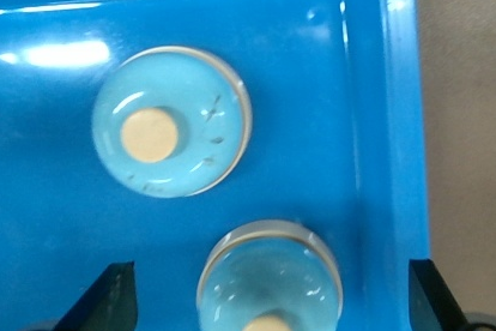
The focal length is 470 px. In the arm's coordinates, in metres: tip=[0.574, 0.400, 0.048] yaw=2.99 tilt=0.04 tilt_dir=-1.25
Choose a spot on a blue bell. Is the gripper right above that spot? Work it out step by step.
Blue bell: pixel (268, 300)
Where the gripper would land: (277, 233)
Error right in the image ≈ -0.002 m
Error up in the image ≈ -0.020 m
Image right, in the arm's axes = (cos(yaw), sin(yaw)) = (cos(2.99), sin(2.99)) = (-0.989, 0.151)
Image up, in the arm's axes = (-sin(yaw), cos(yaw)) = (-0.151, -0.989)
Move = error right × image right + error up × image up = -0.002 × (-0.989, 0.151) + (-0.020) × (-0.151, -0.989) = (0.005, 0.019) m
Target = tip + move = (0.574, 0.400) + (0.005, 0.019) = (0.579, 0.419) m
Length of the move = √(0.005² + 0.019²) = 0.01965 m
Lined up (within 0.02 m)? 0.01965 < 0.02, so yes
